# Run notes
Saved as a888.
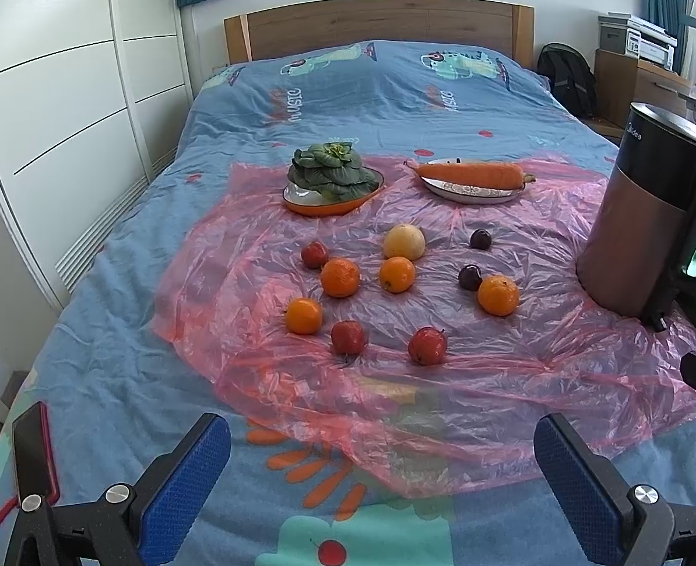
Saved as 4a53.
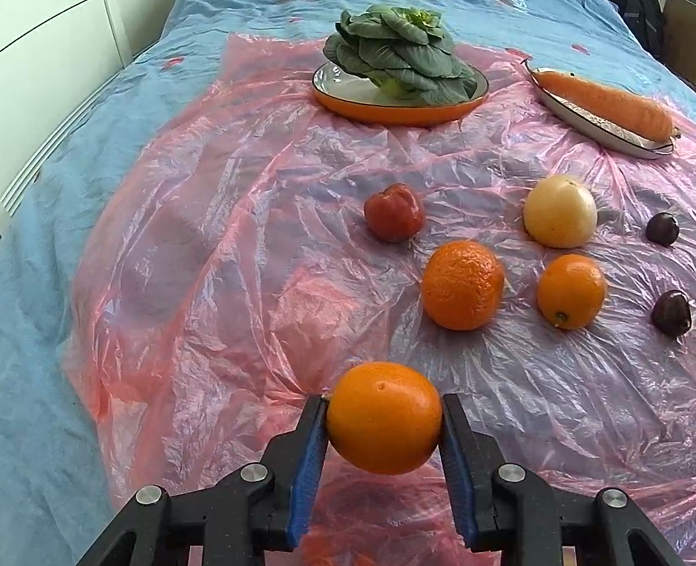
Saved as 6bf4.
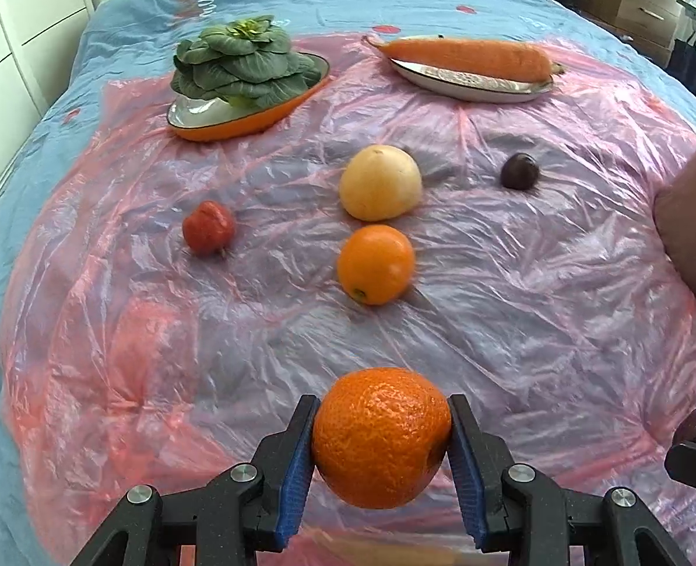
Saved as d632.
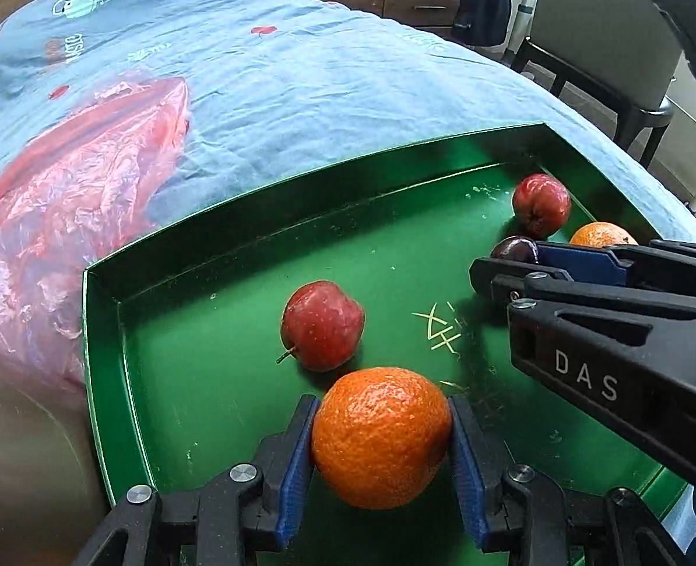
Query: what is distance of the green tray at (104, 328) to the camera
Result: 14.2 cm.
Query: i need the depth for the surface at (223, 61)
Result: 34.4 cm.
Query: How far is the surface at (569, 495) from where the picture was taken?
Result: 6.1 cm.
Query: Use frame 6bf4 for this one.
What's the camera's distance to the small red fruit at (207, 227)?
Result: 20.4 cm.
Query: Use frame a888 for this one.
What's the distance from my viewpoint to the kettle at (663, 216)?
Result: 25.0 cm.
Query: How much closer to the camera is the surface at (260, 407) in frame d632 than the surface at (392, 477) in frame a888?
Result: 9.5 cm.
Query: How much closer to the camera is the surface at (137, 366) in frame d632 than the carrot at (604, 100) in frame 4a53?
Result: 12.1 cm.
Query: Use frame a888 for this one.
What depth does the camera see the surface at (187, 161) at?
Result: 90.1 cm.
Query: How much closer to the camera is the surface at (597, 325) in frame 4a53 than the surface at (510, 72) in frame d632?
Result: 17.2 cm.
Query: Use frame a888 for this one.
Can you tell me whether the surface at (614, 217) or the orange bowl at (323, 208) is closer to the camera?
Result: The surface at (614, 217).
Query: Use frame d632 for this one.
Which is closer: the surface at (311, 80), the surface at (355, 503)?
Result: The surface at (355, 503).
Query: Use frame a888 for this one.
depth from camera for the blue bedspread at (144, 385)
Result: 33.2 cm.
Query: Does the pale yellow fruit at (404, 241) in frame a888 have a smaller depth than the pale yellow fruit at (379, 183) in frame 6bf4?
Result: Nope.
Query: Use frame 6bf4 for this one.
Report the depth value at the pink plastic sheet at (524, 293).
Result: 17.9 cm.
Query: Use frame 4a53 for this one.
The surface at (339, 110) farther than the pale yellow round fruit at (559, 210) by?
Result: 9.3 cm.
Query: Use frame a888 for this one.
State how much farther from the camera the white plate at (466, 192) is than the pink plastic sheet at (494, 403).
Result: 29.0 cm.
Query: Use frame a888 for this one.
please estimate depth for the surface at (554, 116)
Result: 108.4 cm.
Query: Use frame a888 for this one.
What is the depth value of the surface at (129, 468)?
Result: 26.0 cm.
